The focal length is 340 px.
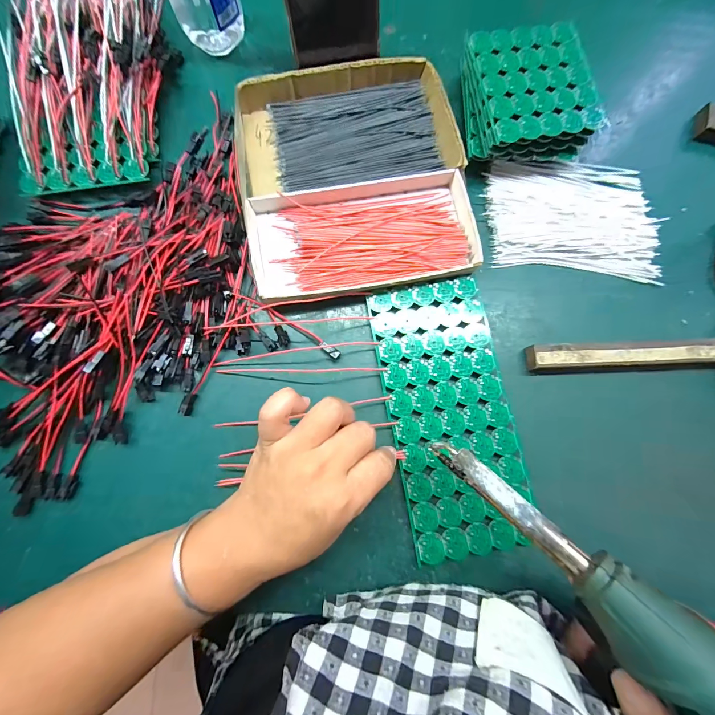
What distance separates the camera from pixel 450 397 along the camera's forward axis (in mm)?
279

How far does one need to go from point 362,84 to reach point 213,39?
6.08 inches

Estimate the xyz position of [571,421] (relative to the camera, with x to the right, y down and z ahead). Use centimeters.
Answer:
(24.5, 7.3, 39.1)

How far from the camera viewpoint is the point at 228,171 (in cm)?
31.1

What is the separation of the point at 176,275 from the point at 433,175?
23.8 cm

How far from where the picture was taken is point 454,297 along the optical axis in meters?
0.29

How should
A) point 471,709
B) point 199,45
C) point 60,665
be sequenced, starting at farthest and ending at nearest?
point 199,45 > point 60,665 > point 471,709

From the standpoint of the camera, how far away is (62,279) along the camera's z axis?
0.890 feet

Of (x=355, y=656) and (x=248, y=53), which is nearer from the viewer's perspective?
(x=355, y=656)

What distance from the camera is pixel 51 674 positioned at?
17.8cm

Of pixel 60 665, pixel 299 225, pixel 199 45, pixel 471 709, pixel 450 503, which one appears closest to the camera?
pixel 471 709

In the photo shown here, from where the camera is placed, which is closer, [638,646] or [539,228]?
[638,646]

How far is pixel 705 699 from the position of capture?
0.14 meters

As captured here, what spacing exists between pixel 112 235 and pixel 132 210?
38 mm

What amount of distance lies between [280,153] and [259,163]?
0.02 meters

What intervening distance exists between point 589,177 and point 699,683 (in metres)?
0.36

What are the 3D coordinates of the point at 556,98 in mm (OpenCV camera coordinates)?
(166, -216, 286)

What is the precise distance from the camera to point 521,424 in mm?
424

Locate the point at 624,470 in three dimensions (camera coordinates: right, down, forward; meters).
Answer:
(0.277, 0.117, 0.355)

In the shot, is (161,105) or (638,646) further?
(161,105)

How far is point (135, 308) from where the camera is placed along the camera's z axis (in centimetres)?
25.9

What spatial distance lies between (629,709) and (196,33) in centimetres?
59.8

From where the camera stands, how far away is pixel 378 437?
10.96 inches
